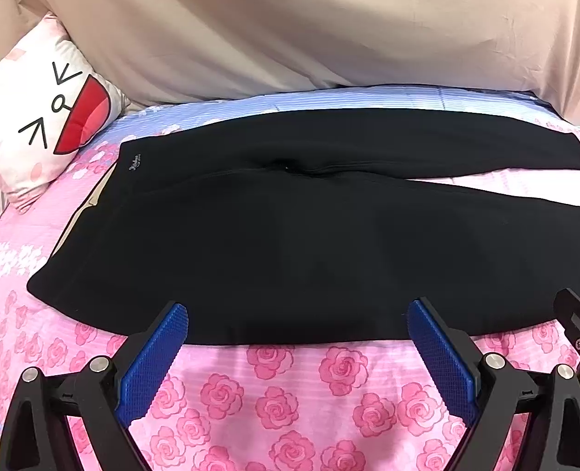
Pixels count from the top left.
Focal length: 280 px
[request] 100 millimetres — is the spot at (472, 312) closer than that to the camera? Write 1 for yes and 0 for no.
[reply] 0
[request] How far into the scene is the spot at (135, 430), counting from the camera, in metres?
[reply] Its depth is about 0.165 metres.
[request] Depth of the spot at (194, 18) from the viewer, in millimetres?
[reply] The depth is 373 millimetres.
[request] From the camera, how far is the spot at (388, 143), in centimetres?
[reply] The depth is 35.6 centimetres.
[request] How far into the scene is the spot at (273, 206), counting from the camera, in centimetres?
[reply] Around 30.3 centimetres.
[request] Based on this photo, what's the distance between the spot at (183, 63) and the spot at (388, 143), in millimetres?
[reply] It's about 420 millimetres.
